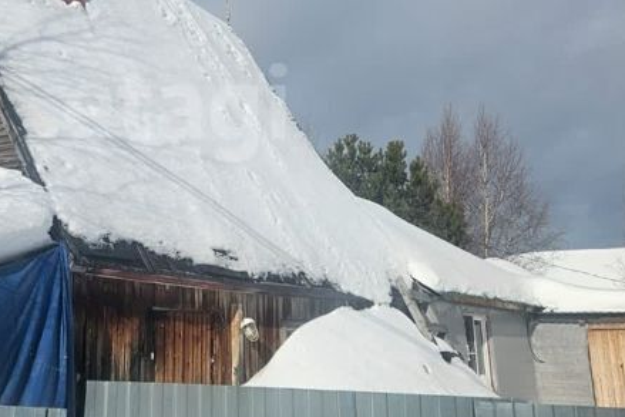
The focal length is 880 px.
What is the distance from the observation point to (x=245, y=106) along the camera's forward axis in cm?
1610

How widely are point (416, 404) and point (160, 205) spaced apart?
20.7 ft

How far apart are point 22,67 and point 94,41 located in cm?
218

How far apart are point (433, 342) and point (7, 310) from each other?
6990 millimetres

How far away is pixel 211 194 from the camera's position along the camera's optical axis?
1242 cm

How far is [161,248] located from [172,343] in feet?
4.24

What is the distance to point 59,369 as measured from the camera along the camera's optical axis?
8608 mm

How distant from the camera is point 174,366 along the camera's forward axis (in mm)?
10923

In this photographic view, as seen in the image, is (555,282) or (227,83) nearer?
(227,83)

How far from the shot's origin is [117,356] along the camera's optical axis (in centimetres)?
1011

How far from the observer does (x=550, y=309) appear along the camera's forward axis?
20449mm

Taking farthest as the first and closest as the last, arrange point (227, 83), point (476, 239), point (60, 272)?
point (476, 239)
point (227, 83)
point (60, 272)

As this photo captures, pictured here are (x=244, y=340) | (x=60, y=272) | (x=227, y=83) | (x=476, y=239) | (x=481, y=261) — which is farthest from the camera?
(x=476, y=239)

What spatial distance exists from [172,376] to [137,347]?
711mm

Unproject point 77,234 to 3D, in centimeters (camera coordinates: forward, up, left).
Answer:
(925, -29, 251)

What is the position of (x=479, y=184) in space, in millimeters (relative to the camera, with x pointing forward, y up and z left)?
(43590, 1239, -7771)

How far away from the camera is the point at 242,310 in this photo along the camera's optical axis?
38.7 ft

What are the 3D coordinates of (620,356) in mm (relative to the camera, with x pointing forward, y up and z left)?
(20449, -3076, -6438)

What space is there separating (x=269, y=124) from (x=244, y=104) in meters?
0.77

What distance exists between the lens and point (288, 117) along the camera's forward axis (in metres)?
18.2

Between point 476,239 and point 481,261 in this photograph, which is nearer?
point 481,261

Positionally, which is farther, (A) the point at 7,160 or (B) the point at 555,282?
(B) the point at 555,282

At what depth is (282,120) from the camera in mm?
17573
